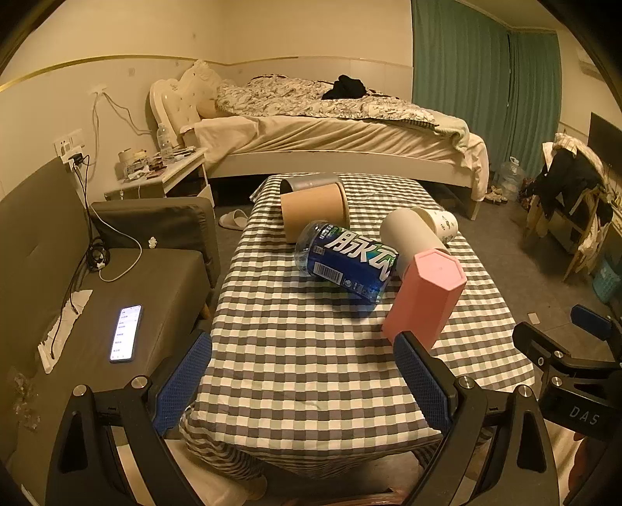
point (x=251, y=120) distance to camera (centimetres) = 117.2
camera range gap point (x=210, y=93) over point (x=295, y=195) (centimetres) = 112.7
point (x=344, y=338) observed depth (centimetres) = 24.0
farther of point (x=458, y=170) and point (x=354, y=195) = point (x=458, y=170)
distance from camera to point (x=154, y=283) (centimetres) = 58.5
